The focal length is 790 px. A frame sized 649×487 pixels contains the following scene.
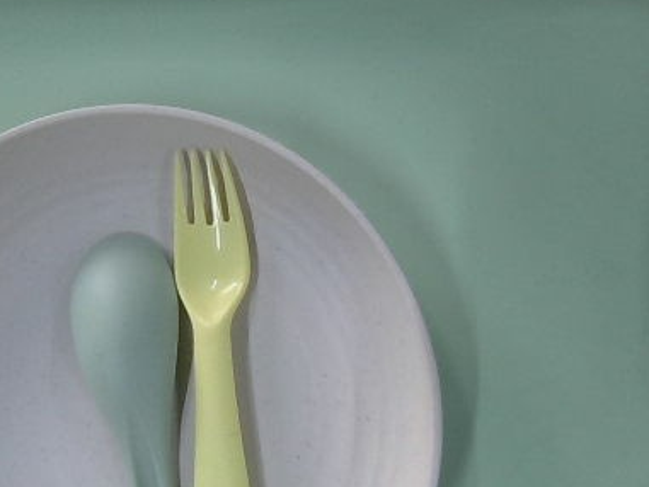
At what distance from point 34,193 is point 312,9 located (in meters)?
0.11

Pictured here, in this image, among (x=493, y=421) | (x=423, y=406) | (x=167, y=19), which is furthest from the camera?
(x=167, y=19)

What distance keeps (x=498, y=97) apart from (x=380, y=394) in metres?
0.11

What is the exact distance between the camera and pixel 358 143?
27.2cm

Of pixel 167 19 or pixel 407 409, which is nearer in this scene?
pixel 407 409

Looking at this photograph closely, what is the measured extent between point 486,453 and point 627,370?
0.05 m

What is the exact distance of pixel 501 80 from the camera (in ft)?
0.89

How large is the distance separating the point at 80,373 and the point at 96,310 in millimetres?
27

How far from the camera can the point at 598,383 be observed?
25.6 centimetres

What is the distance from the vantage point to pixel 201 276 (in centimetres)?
26.2

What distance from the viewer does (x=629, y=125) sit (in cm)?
26.5

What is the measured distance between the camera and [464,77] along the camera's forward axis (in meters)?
0.27

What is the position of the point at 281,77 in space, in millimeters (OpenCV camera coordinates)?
(-15, -57, 277)

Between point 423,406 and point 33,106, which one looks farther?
point 33,106

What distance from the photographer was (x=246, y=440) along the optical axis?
0.26 m

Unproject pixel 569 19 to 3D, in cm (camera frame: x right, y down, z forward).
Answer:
(8.2, -7.4, 27.1)

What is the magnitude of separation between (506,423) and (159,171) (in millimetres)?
142

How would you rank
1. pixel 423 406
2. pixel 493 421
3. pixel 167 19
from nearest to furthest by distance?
pixel 423 406 → pixel 493 421 → pixel 167 19

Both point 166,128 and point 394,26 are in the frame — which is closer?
point 166,128

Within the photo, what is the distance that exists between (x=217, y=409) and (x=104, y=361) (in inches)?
1.55

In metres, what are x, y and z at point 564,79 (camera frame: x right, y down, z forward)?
(0.080, -0.054, 0.269)

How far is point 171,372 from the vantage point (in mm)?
259

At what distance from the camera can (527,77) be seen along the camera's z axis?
0.27 metres
